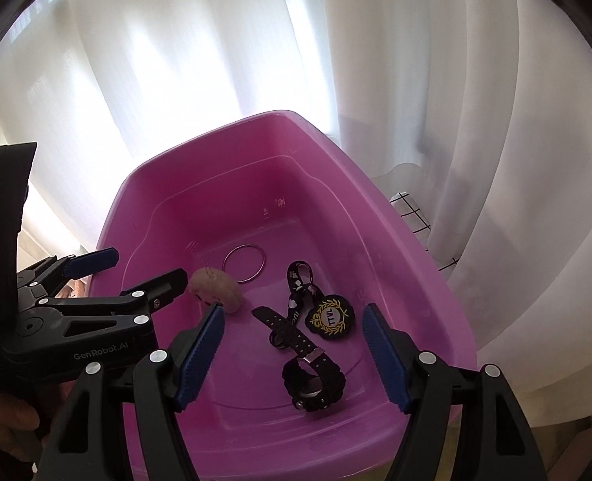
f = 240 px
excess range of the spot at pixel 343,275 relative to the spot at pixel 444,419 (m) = 0.229
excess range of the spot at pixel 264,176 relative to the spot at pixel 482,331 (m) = 0.127
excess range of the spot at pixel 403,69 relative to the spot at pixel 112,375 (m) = 0.169
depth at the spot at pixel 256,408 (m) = 0.240
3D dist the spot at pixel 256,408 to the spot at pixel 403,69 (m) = 0.459
